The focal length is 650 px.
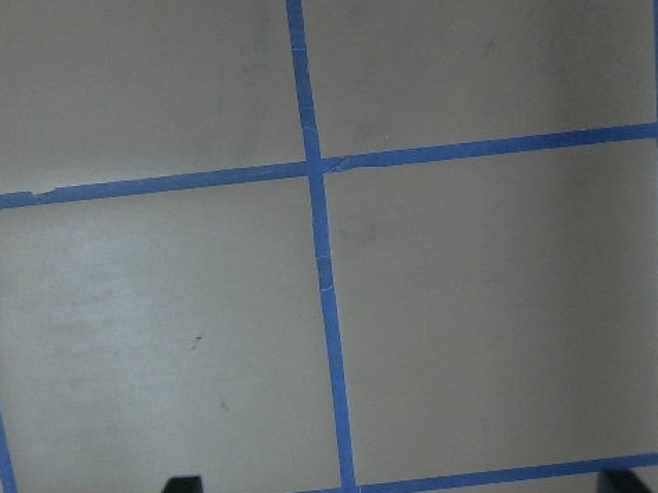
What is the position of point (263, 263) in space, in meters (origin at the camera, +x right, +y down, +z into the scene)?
(-0.046, 0.012, 0.449)

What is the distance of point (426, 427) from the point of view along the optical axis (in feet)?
1.535

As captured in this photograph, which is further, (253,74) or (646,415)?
(646,415)

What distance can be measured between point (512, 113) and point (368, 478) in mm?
281

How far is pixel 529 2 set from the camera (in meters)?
0.421

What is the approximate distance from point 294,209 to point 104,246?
5.23 inches

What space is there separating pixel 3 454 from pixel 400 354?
296mm

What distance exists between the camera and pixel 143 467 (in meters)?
0.474

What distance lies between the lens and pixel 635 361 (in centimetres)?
45.9

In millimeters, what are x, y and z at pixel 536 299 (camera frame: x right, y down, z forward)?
(147, 37, 452)

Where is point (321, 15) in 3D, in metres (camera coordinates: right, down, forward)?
(-0.005, -0.150, 0.423)

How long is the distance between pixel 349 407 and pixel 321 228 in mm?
132

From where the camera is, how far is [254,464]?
473 mm

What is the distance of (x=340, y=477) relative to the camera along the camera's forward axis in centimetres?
47.5

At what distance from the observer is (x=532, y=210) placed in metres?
0.442

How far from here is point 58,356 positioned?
1.510 feet

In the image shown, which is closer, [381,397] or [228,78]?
[228,78]

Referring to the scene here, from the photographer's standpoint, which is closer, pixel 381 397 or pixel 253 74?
pixel 253 74

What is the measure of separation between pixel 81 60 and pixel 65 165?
0.230 feet

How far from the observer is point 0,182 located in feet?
1.447

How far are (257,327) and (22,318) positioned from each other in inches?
6.42
